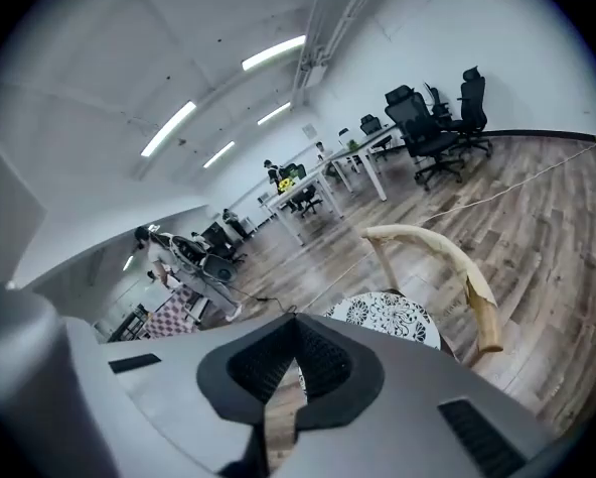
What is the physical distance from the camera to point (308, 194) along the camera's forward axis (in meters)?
2.994

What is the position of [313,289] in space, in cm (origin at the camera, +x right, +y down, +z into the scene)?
(14.4, 46.8, 136.1)

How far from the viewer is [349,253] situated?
4.775 ft

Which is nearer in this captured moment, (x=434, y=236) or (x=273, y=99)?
(x=434, y=236)

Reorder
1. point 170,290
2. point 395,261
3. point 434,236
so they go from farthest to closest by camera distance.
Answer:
point 170,290 → point 395,261 → point 434,236

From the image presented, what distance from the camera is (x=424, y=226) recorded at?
1.065 metres

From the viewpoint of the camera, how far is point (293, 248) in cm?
239.6

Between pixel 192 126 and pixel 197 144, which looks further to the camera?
pixel 197 144

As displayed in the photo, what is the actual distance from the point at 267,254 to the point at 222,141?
13.506 feet

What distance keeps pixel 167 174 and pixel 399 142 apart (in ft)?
21.070

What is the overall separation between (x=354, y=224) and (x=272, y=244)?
190.1 cm

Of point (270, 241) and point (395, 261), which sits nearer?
point (395, 261)

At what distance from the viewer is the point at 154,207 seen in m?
2.949

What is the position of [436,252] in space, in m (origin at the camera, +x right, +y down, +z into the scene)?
(0.258, 0.025, 0.228)

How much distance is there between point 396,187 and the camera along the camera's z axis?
1.848m

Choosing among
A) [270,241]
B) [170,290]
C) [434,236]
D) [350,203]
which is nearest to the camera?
[434,236]

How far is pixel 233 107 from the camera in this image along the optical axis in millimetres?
3219

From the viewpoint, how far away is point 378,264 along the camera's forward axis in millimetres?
1121

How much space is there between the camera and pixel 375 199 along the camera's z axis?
198.5cm

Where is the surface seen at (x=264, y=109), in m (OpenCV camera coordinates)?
(-1.052, -4.102, 3.923)

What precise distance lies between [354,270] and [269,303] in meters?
0.978

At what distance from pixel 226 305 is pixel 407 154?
4006mm

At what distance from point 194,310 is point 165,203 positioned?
301.0 cm
